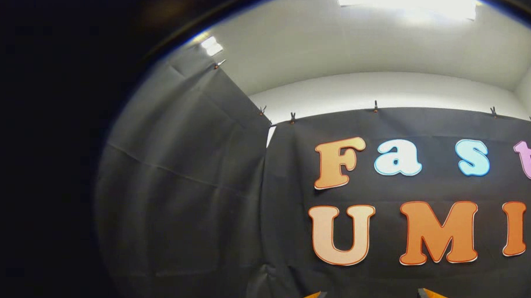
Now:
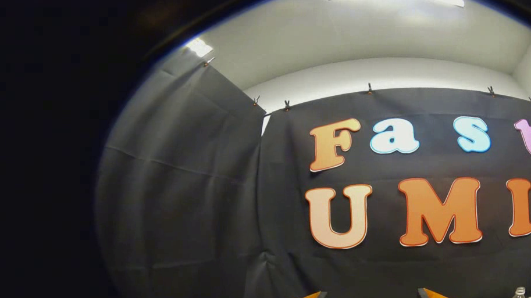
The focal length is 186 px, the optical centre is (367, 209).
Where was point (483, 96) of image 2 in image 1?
[485, 117]
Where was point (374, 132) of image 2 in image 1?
[379, 152]
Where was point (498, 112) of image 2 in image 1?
[499, 134]
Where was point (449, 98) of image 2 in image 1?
[452, 119]
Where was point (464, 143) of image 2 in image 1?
[464, 167]
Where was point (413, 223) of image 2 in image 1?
[413, 244]
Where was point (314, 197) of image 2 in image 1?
[318, 214]
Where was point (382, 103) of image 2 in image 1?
[387, 123]
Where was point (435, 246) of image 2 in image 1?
[432, 265]
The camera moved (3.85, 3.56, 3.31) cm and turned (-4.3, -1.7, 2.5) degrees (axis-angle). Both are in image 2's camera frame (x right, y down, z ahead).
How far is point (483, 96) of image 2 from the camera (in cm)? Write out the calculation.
In image 1: (485, 117)
Lens distortion: too large to triangulate
Depth by eye ≈ 81.7 cm
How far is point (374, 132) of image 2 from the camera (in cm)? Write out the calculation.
In image 1: (379, 152)
Lens distortion: too large to triangulate
Depth by eye ≈ 89.0 cm
